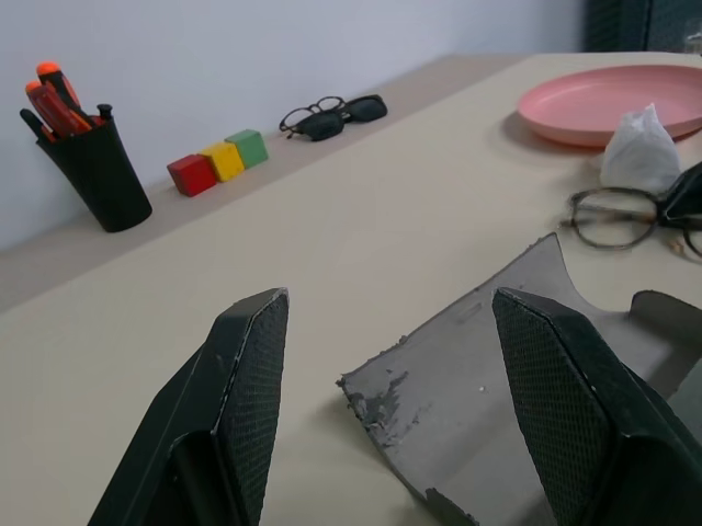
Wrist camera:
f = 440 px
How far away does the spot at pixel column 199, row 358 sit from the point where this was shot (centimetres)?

About 7.1 cm

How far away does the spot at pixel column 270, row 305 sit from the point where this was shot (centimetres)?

About 8.7 cm

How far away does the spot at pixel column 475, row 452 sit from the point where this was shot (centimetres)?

About 17.6 cm

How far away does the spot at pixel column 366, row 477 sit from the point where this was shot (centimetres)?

About 18.6 cm

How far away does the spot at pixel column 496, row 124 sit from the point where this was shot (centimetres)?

About 49.2 cm

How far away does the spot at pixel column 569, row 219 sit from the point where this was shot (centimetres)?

About 30.3 cm

